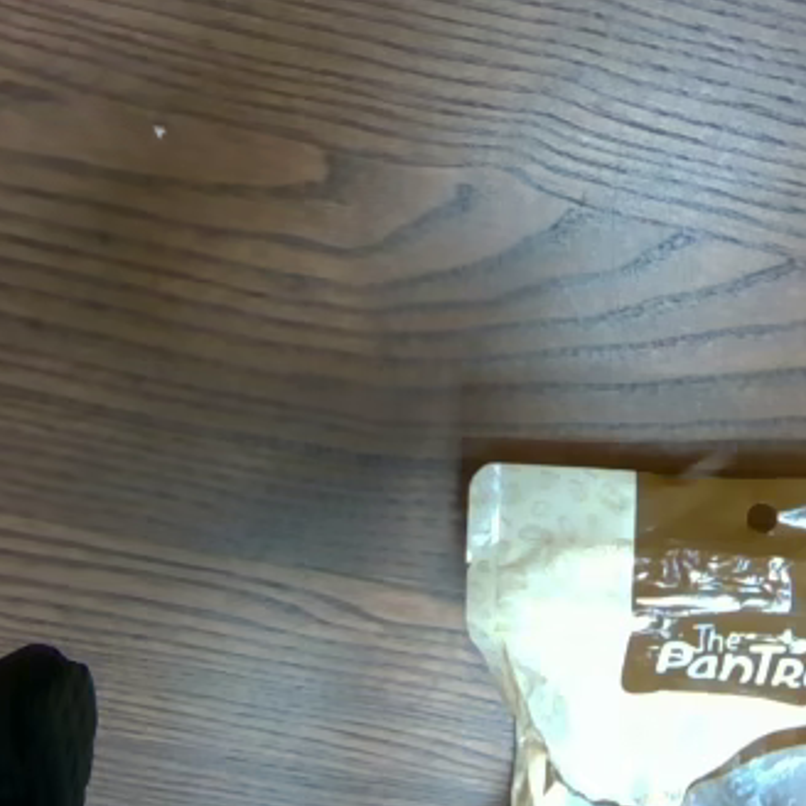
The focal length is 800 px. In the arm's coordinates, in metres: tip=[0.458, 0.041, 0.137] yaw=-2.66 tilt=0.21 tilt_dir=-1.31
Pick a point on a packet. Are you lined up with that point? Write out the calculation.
Packet: at (694, 603)
Where the gripper would land: (437, 407)
Offset right in the image ≈ 0.068 m
Offset up in the image ≈ -0.045 m
Image right, in the arm's axes = (cos(yaw), sin(yaw)) = (cos(-2.66), sin(-2.66)) = (-0.886, -0.463)
Image up, in the arm's axes = (-sin(yaw), cos(yaw)) = (0.463, -0.886)
Move = offset right × image right + offset up × image up = 0.068 × (-0.886, -0.463) + (-0.045) × (0.463, -0.886) = (-0.081, 0.008) m
Goal = tip + move = (0.458, 0.041) + (-0.081, 0.008) = (0.377, 0.049) m
Length of the move = √((-0.081)² + 0.008²) = 0.081 m
Lined up (within 0.02 m)? 0.081 ≥ 0.02, so no
